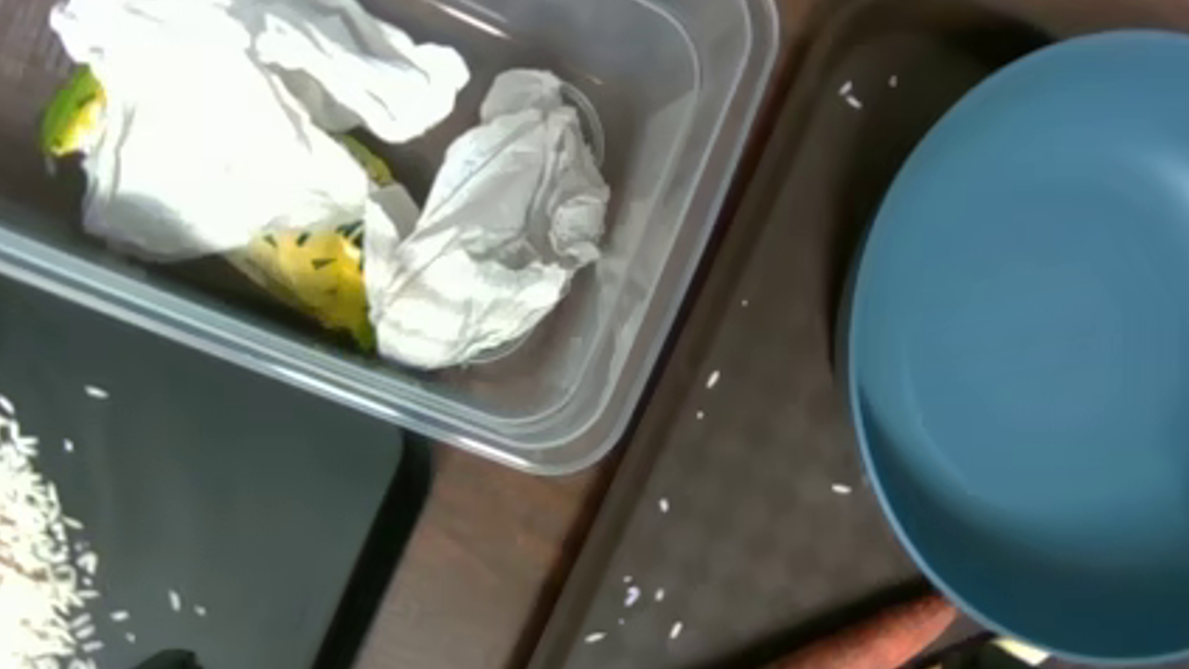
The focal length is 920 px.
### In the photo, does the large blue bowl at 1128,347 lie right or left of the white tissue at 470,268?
right

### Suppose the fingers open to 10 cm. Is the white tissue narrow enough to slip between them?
yes

